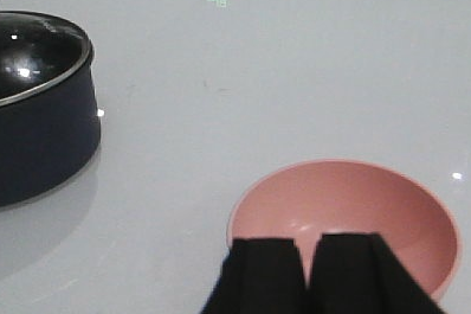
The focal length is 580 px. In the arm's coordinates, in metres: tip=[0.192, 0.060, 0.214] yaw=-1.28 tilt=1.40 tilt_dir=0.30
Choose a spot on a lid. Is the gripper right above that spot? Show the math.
Lid: pixel (27, 53)
Going straight down, the gripper lands at: (308, 280)
Gap right in the image ≈ -0.207 m
Gap up in the image ≈ 0.320 m
Image right, in the arm's axes = (cos(yaw), sin(yaw)) = (cos(-1.28), sin(-1.28)) = (0.287, -0.958)
Image up, in the arm's axes = (-sin(yaw), cos(yaw)) = (0.958, 0.287)
Move = gap right × image right + gap up × image up = -0.207 × (0.287, -0.958) + 0.320 × (0.958, 0.287) = (0.247, 0.290) m
Target = tip + move = (0.192, 0.060) + (0.247, 0.290) = (0.439, 0.350) m
Distance to move = √(0.247² + 0.290²) = 0.381 m
Lined up (within 0.02 m)? 0.381 ≥ 0.02, so no
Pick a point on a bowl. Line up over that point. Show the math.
Bowl: pixel (305, 199)
Going straight down, the gripper lands at: (308, 280)
Gap right in the image ≈ -0.001 m
Gap up in the image ≈ 0.231 m
Image right, in the arm's axes = (cos(yaw), sin(yaw)) = (cos(-1.28), sin(-1.28)) = (0.287, -0.958)
Image up, in the arm's axes = (-sin(yaw), cos(yaw)) = (0.958, 0.287)
Move = gap right × image right + gap up × image up = -0.001 × (0.287, -0.958) + 0.231 × (0.958, 0.287) = (0.221, 0.067) m
Target = tip + move = (0.192, 0.060) + (0.221, 0.067) = (0.413, 0.127) m
Distance to move = √(0.221² + 0.067²) = 0.231 m
Lined up before moving (within 0.02 m)? 0.231 ≥ 0.02, so no
